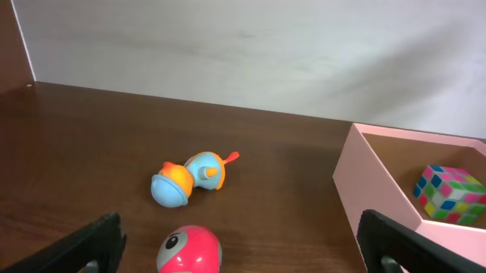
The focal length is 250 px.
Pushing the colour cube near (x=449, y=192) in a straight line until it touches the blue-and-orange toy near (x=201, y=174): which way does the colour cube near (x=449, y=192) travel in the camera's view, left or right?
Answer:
Left.
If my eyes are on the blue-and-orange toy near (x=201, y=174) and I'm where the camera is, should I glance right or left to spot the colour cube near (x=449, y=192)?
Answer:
Right.
